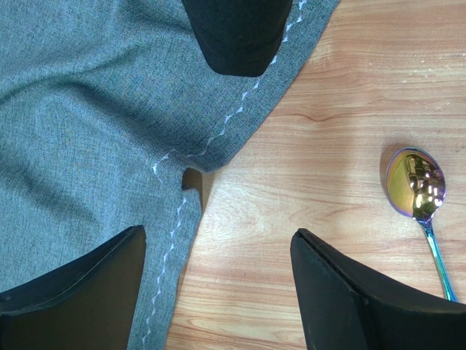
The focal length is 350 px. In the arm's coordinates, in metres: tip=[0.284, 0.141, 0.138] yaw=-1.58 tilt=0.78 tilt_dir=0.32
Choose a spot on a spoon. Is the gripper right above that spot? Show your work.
Spoon: at (414, 179)
Where the gripper would land: (268, 192)
Error right in the image ≈ 0.095 m
Error up in the image ≈ 0.015 m
Image right, in the arm's axes = (cos(yaw), sin(yaw)) = (cos(-1.58), sin(-1.58)) = (-0.009, -1.000)
Image up, in the arm's axes = (-sin(yaw), cos(yaw)) = (1.000, -0.009)
Move = error right × image right + error up × image up = 0.095 × (-0.009, -1.000) + 0.015 × (1.000, -0.009) = (0.014, -0.095) m
Goal = tip + move = (0.284, 0.141) + (0.014, -0.095) = (0.298, 0.046) m
Distance to move = √(0.014² + (-0.095)²) = 0.096 m
Lined up (within 0.02 m)? 0.096 ≥ 0.02, so no
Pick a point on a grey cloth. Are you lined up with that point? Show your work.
Grey cloth: at (55, 101)
Where the gripper would land: (268, 192)
Error right in the image ≈ -0.192 m
Error up in the image ≈ 0.075 m
Image right, in the arm's axes = (cos(yaw), sin(yaw)) = (cos(-1.58), sin(-1.58)) = (-0.009, -1.000)
Image up, in the arm's axes = (-sin(yaw), cos(yaw)) = (1.000, -0.009)
Move = error right × image right + error up × image up = -0.192 × (-0.009, -1.000) + 0.075 × (1.000, -0.009) = (0.077, 0.191) m
Goal = tip + move = (0.284, 0.141) + (0.077, 0.191) = (0.361, 0.332) m
Distance to move = √(0.077² + 0.191²) = 0.206 m
Lined up (within 0.02 m)? 0.206 ≥ 0.02, so no
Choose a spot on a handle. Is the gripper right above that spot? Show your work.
Handle: at (427, 223)
Where the gripper would land: (268, 192)
Error right in the image ≈ 0.108 m
Error up in the image ≈ -0.017 m
Image right, in the arm's axes = (cos(yaw), sin(yaw)) = (cos(-1.58), sin(-1.58)) = (-0.009, -1.000)
Image up, in the arm's axes = (-sin(yaw), cos(yaw)) = (1.000, -0.009)
Move = error right × image right + error up × image up = 0.108 × (-0.009, -1.000) + (-0.017) × (1.000, -0.009) = (-0.018, -0.108) m
Goal = tip + move = (0.284, 0.141) + (-0.018, -0.108) = (0.266, 0.033) m
Distance to move = √((-0.018)² + (-0.108)²) = 0.109 m
Lined up (within 0.02 m)? 0.109 ≥ 0.02, so no
